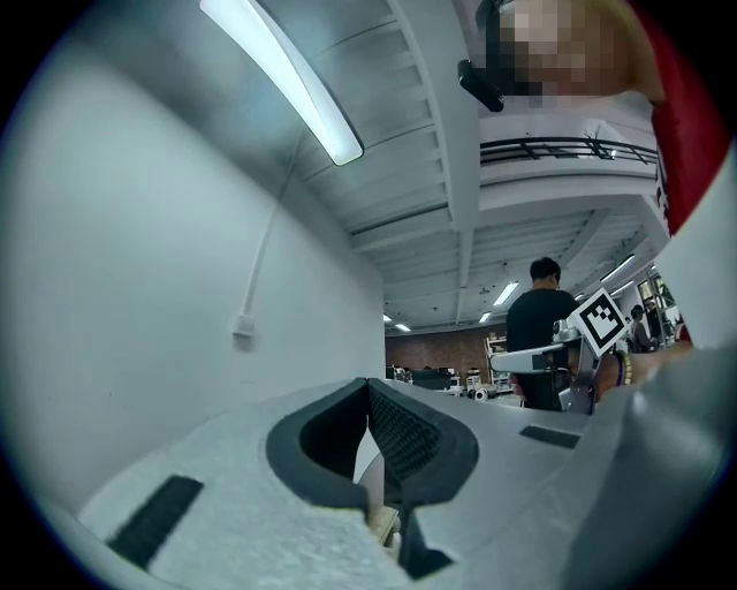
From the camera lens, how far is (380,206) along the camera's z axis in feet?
5.451

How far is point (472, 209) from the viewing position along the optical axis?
52.29 inches

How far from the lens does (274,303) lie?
0.950m

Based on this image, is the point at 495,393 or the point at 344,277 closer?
the point at 344,277

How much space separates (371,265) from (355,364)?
145.2 cm

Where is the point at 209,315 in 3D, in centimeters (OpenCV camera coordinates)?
(-69.7, 9.4, 59.9)

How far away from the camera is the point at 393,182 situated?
1.387 m

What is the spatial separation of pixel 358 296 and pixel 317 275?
2.345 feet

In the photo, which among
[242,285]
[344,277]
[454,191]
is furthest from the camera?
[344,277]

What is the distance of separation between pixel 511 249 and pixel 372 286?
224.5 cm

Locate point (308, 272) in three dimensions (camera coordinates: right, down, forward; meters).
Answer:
(-0.456, -0.161, 1.266)

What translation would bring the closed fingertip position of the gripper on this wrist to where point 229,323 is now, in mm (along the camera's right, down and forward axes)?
(-659, 85, 573)

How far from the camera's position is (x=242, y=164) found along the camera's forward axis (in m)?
0.786

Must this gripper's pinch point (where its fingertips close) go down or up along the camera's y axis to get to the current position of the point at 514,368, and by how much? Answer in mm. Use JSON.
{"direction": "down", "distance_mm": 46}

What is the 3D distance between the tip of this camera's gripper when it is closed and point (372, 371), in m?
2.058

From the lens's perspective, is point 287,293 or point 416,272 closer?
point 287,293

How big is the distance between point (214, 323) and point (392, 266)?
2.448m

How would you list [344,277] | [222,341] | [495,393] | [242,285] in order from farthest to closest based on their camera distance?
[495,393] → [344,277] → [242,285] → [222,341]

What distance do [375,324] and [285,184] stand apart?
6.189 ft

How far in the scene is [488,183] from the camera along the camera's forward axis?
1343 millimetres

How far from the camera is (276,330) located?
93.0 centimetres

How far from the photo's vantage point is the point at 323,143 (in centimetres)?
75.9

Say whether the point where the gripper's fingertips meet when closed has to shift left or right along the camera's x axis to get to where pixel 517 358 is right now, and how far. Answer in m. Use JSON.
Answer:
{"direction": "right", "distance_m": 0.188}

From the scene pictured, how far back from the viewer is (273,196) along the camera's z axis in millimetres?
1023

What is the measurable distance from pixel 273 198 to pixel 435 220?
1.510 metres

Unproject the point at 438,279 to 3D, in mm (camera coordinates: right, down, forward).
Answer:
(1304, -270, 3109)
